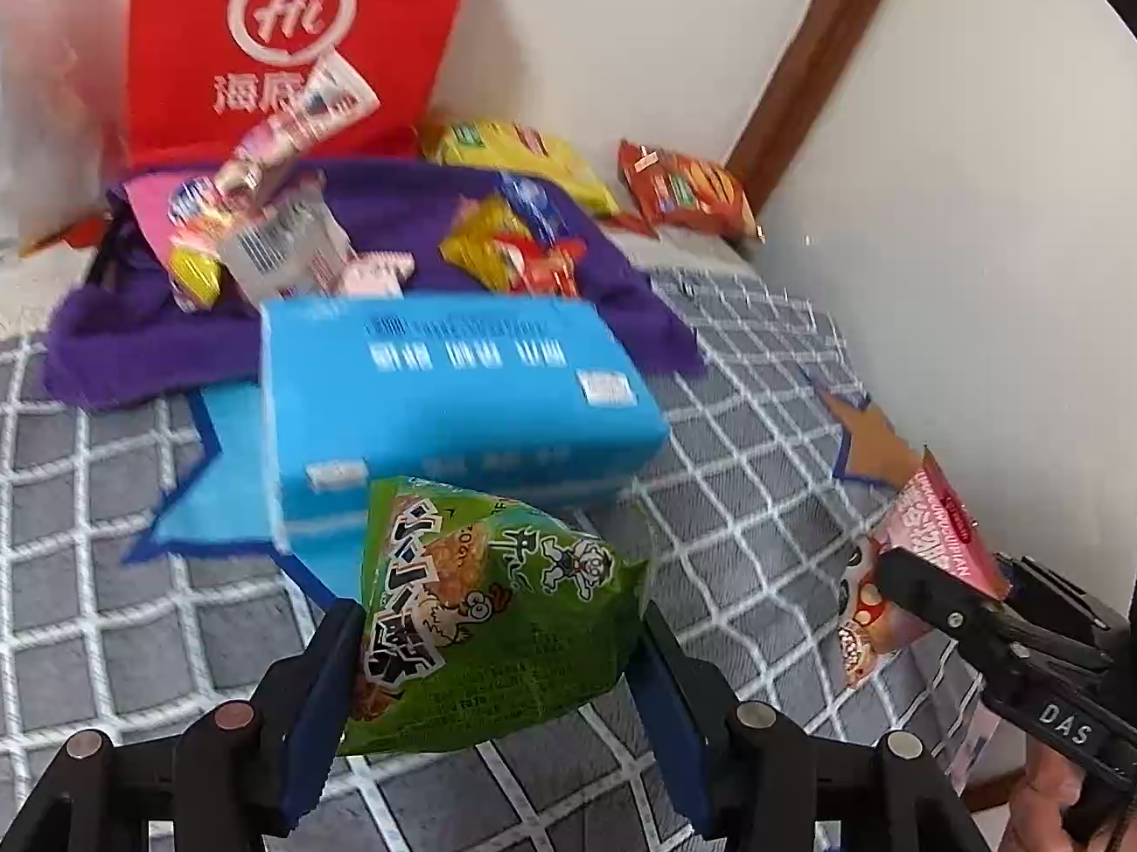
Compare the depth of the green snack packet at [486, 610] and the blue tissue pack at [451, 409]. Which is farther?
the blue tissue pack
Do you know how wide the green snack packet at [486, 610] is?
5.3 cm
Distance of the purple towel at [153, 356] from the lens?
19.3 cm
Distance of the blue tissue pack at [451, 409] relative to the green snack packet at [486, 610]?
9.8 cm
